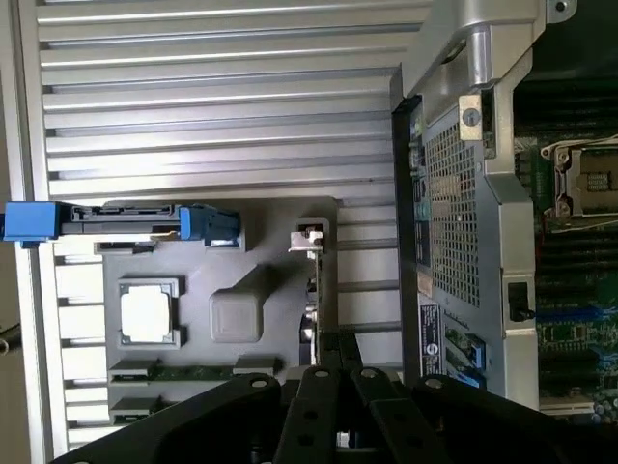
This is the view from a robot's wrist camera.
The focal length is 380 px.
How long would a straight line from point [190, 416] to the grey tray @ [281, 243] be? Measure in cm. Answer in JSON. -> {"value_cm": 26.7}
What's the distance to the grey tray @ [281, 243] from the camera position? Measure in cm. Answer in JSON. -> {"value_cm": 35.1}
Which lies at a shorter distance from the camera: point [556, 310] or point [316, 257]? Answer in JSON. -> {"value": "point [316, 257]"}
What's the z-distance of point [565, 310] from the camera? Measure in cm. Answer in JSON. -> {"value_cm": 33.7}
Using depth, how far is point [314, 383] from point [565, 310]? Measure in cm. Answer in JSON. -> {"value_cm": 32.7}
